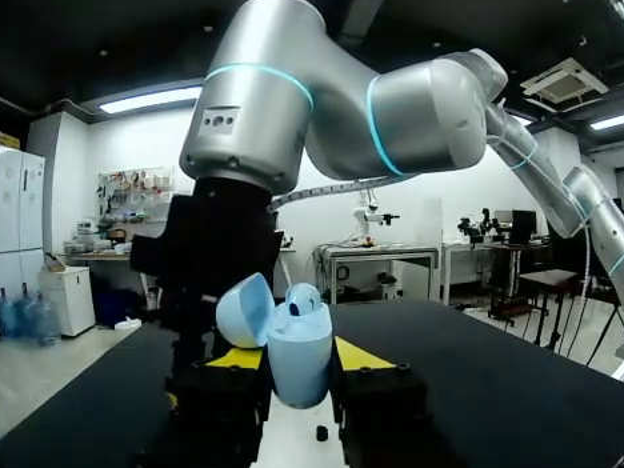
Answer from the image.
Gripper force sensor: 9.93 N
Could you estimate how far the surface at [262, 239] is from the camera?

I'd estimate 20 centimetres.

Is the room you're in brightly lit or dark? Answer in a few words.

Brightly lit

Can you tell how far the surface at [518, 299] is from the camera?

The surface at [518, 299] sits about 251 centimetres away.

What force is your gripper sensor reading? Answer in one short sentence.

My gripper force sensor reads 9.93 N.

How far does the camera sit from the surface at [75, 156]?

261 centimetres, roughly.

Which is the far one, the surface at [114, 206] or the case located at [296, 355]?

The surface at [114, 206] is the more distant one.

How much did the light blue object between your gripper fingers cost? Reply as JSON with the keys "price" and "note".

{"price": null, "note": "The photo doesn't show what it cost, so I can't tell."}

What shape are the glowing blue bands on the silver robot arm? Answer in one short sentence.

They are rings that curve around the arm.

